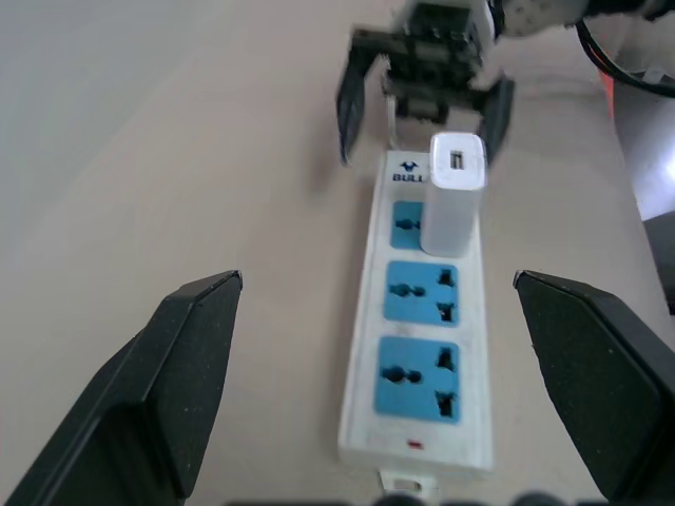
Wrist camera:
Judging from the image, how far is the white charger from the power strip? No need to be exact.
Approx. 7cm.
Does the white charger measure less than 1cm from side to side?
No.
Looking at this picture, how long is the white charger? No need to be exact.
Approx. 6cm.
